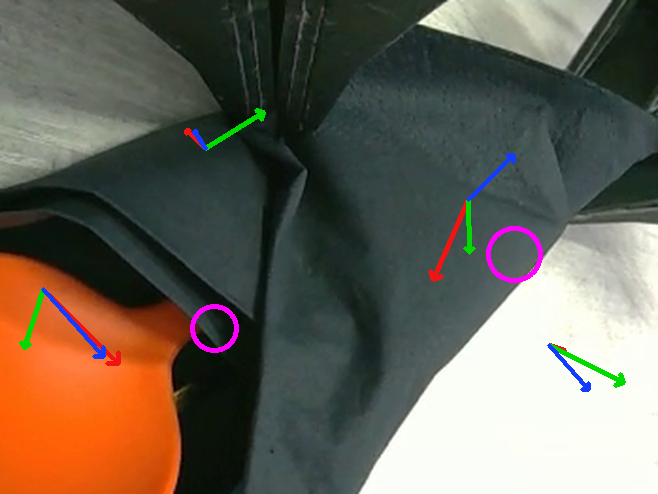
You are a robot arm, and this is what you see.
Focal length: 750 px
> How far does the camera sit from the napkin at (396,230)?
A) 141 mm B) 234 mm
A)
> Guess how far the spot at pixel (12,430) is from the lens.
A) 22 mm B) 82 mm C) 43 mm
B)
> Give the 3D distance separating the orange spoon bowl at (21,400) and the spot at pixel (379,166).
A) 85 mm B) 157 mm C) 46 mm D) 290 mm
A)
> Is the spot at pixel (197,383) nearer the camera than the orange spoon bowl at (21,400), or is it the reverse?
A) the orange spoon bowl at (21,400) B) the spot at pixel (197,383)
A)
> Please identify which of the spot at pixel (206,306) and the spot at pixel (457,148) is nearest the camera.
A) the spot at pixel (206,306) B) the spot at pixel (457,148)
A)
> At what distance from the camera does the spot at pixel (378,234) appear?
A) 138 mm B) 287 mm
A)
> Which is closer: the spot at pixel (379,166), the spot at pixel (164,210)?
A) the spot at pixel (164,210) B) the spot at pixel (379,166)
A)
